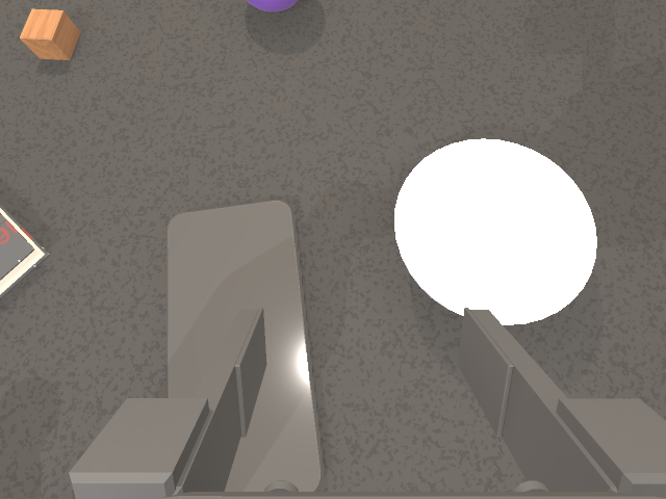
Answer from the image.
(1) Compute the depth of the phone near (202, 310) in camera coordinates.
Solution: 20.7 centimeters
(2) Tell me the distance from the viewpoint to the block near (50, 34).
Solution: 25.6 centimeters
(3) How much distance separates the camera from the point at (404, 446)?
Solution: 19.1 centimeters
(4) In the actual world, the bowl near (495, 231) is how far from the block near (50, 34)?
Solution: 32.3 centimeters
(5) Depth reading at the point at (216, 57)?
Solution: 27.1 centimeters
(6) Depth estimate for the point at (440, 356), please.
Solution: 20.4 centimeters
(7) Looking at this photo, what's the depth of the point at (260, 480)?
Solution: 18.1 centimeters
